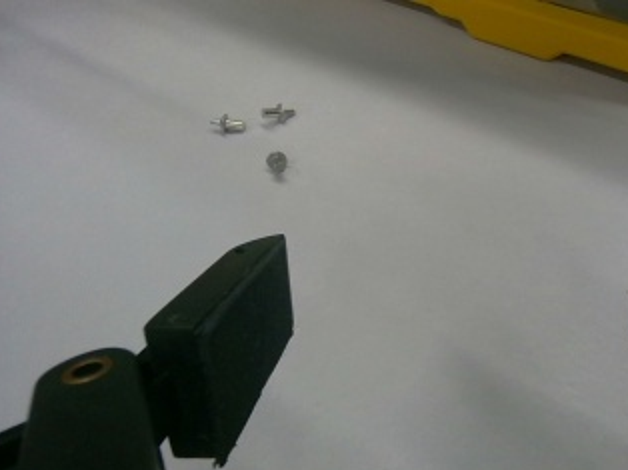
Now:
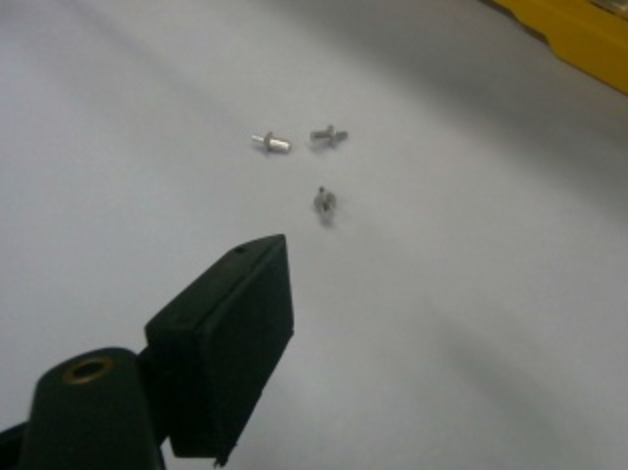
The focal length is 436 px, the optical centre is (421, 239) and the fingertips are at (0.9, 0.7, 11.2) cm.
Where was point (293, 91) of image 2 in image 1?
[245, 85]
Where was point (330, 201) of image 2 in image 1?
[282, 161]
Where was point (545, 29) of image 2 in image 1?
[460, 14]
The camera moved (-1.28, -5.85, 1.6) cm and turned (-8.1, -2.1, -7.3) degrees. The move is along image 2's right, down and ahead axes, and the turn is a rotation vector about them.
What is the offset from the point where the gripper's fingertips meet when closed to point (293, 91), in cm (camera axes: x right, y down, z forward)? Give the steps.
Match in image 1: (245, 85)
Lens distortion: small
Corrected for the turn = (245, 85) rotated by (8.1, 2.1, 7.3) degrees = (278, -8)
Parallax in y = -8 − 91 = -99 px
Pixels from centre = -8 − 239 = -247 px
Depth = (focal length × move down − pixels from centre × move ahead) / parallax = (436 × (-5.85) − (-247) × 1.6) / (-99) = (-2550.6 − (-395.2)) / (-99) = -2155.4 / (-99) = 21.8 cm
Right of the camera = (x − centre x) × depth / focal length = (293 − 421) × 21.8 / 436 = -6.4 cm
Down from the camera = (y − centre y) × depth / focal length = (91 − 239) × 21.8 / 436 = -7.4 cm
From the fingertips = (right, down, depth) − fingertips = (-6.4, -7.4, 21.8) − (0.9, 0.7, 11.2) = (-7.3, -8.1, 10.6) cm
Is that point where the fingertips would close? no
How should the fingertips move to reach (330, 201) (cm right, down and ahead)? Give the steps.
Match in image 1: (282, 161)
Lens distortion: small
Corrected for the turn = (282, 161) rotated by (8.1, 2.1, 7.3) degrees = (310, 80)
Parallax in y = 80 − 201 = -121 px
Pixels from centre = 80 − 239 = -159 px
Depth = (focal length × move down − pixels from centre × move ahead) / parallax = (436 × (-5.85) − (-159) × 1.6) / (-121) = (-2550.6 − (-254.4)) / (-121) = -2296.2 / (-121) = 19.0 cm
Right of the camera = (x − centre x) × depth / focal length = (330 − 421) × 19.0 / 436 = -4.0 cm
Down from the camera = (y − centre y) × depth / focal length = (201 − 239) × 19.0 / 436 = -1.7 cm
From the fingertips = (right, down, depth) − fingertips = (-4.0, -1.7, 19.0) − (0.9, 0.7, 11.2) = (-4.9, -2.4, 7.8) cm
Is that point where the fingertips would close? no
